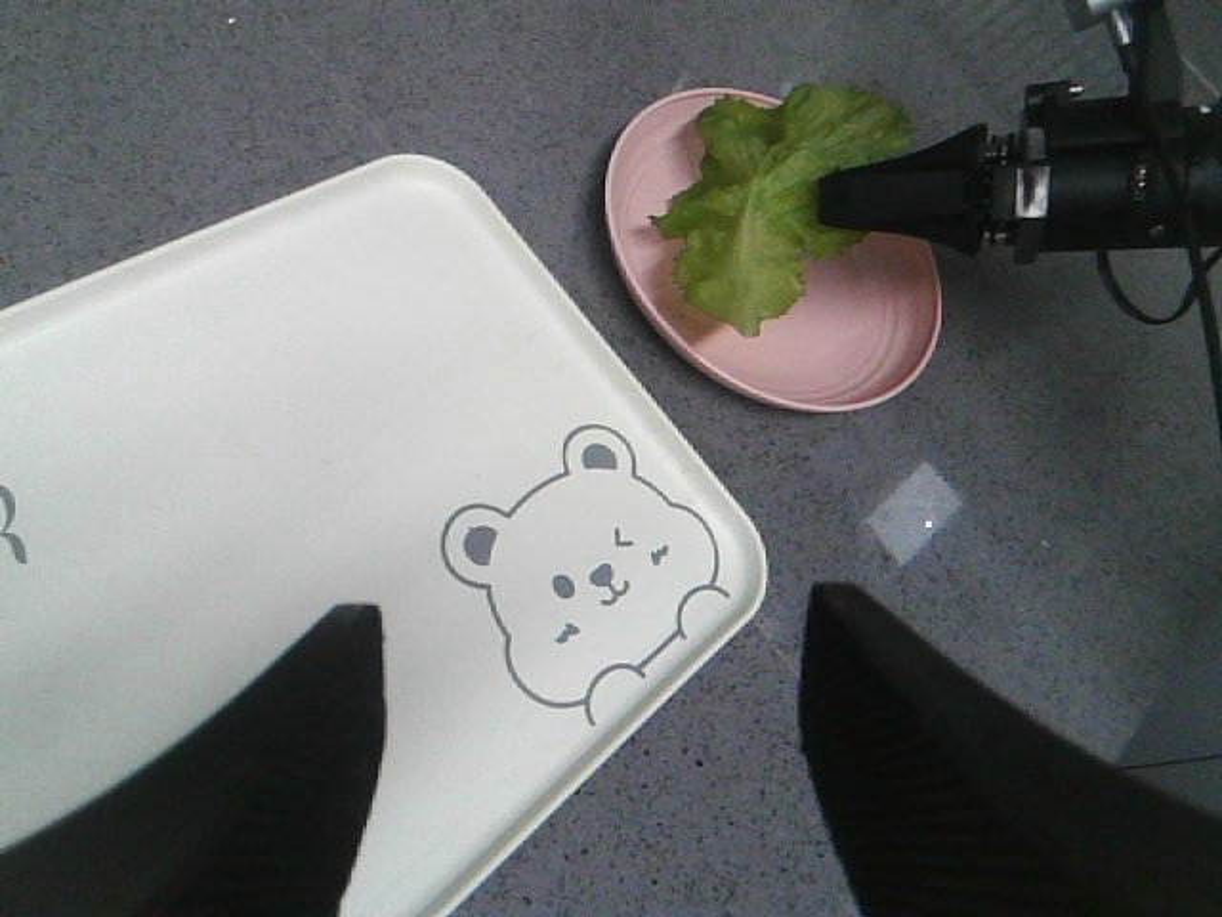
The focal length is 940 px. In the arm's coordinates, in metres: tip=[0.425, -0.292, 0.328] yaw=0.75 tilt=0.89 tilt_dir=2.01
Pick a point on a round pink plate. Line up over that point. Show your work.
Round pink plate: at (850, 344)
Going straight down, the gripper lands at: (317, 798)
Offset right in the picture ≈ 0.249 m
Offset up in the picture ≈ 0.233 m
Picture right, in the arm's axes = (cos(yaw), sin(yaw)) = (cos(0.75), sin(0.75)) = (0.732, 0.682)
Picture up, in the arm's axes = (-sin(yaw), cos(yaw)) = (-0.682, 0.732)
Move = offset right × picture right + offset up × picture up = 0.249 × (0.732, 0.682) + 0.233 × (-0.682, 0.732) = (0.023, 0.340) m
Goal = tip + move = (0.425, -0.292) + (0.023, 0.340) = (0.448, 0.048) m
Distance to move = √(0.023² + 0.340²) = 0.341 m
Lined up before moving (within 0.02 m)? 0.341 ≥ 0.02, so no
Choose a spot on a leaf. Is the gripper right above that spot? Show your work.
Leaf: at (749, 224)
Going straight down, the gripper lands at: (317, 798)
Offset right in the picture ≈ 0.165 m
Offset up in the picture ≈ 0.261 m
Picture right, in the arm's axes = (cos(yaw), sin(yaw)) = (cos(0.75), sin(0.75)) = (0.732, 0.682)
Picture up, in the arm's axes = (-sin(yaw), cos(yaw)) = (-0.682, 0.732)
Move = offset right × picture right + offset up × picture up = 0.165 × (0.732, 0.682) + 0.261 × (-0.682, 0.732) = (-0.057, 0.304) m
Goal = tip + move = (0.425, -0.292) + (-0.057, 0.304) = (0.368, 0.012) m
Distance to move = √((-0.057)² + 0.304²) = 0.309 m
Lined up (within 0.02 m)? 0.309 ≥ 0.02, so no
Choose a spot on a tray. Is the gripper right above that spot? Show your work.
Tray: at (333, 400)
Going straight down, the gripper lands at: (317, 798)
Offset right in the picture ≈ -0.013 m
Offset up in the picture ≈ 0.152 m
Picture right, in the arm's axes = (cos(yaw), sin(yaw)) = (cos(0.75), sin(0.75)) = (0.732, 0.682)
Picture up, in the arm's axes = (-sin(yaw), cos(yaw)) = (-0.682, 0.732)
Move = offset right × picture right + offset up × picture up = -0.013 × (0.732, 0.682) + 0.152 × (-0.682, 0.732) = (-0.113, 0.102) m
Goal = tip + move = (0.425, -0.292) + (-0.113, 0.102) = (0.312, -0.190) m
Distance to move = √((-0.113)² + 0.102²) = 0.152 m
Lined up (within 0.02 m)? 0.152 ≥ 0.02, so no
